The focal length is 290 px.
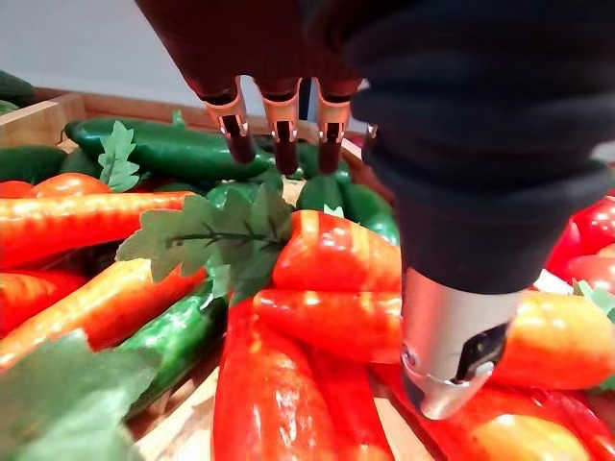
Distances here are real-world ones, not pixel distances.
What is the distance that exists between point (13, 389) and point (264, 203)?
89 mm

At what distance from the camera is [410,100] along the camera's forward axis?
0.049 m

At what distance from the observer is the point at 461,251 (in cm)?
5.6

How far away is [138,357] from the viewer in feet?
0.260

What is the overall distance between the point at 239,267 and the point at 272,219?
0.026 m

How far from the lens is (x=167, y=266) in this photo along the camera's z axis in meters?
0.116

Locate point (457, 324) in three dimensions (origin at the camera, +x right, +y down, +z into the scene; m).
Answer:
(0.032, 0.019, 0.065)

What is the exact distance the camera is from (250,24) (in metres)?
0.066

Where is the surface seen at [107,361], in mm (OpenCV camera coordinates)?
(-54, 32, 74)

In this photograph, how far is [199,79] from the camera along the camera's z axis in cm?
9.3

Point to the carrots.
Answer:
[336, 254]

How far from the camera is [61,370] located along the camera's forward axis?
0.225 feet

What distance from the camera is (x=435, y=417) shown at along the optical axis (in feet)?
0.280

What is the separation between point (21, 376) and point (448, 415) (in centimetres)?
11.2

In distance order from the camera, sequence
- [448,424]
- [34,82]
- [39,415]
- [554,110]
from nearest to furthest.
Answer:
1. [554,110]
2. [39,415]
3. [448,424]
4. [34,82]

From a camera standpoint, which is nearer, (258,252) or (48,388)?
(48,388)

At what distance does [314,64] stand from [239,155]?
96 millimetres

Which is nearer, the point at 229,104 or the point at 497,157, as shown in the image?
the point at 497,157
